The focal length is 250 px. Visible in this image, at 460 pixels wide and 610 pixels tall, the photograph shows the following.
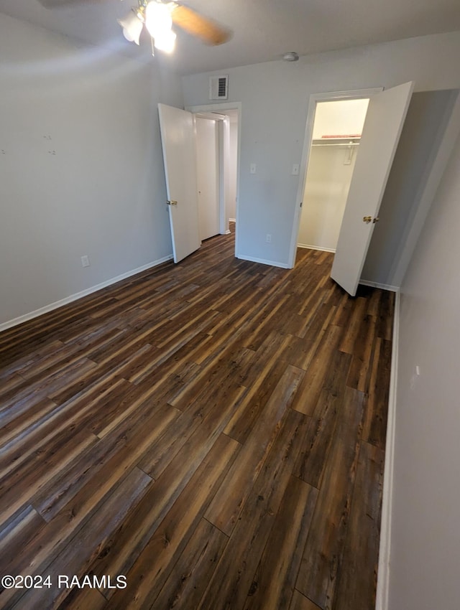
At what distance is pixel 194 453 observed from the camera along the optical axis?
1.41 meters

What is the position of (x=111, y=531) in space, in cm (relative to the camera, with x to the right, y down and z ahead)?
(-52, 99, 111)

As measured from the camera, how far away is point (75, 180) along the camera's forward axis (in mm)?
2656

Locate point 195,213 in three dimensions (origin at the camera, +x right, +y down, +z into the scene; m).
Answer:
(-0.57, -1.53, 4.25)

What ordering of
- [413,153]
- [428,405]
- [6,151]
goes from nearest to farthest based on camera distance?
[428,405]
[6,151]
[413,153]

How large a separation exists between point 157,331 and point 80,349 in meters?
0.65

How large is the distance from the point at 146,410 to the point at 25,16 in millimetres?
3122

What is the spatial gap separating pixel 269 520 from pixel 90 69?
12.8 ft

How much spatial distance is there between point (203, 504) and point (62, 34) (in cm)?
375

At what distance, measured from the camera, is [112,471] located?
1.32m

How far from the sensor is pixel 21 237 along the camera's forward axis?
2365 mm

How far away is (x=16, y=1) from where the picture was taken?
1.78 m

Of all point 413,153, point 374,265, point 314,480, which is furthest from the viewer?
point 374,265

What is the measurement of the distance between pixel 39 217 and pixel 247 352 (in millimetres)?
2365

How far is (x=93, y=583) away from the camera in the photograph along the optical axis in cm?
97

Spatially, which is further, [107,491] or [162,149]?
[162,149]

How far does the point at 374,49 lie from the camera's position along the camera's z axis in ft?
8.06

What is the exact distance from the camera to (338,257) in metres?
3.28

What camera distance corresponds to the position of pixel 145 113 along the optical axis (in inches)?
125

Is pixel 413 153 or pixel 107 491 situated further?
pixel 413 153

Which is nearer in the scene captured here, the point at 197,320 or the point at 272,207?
the point at 197,320

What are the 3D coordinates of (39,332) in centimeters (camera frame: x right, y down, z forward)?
(-180, 26, 239)

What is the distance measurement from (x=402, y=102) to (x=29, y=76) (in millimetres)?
3168
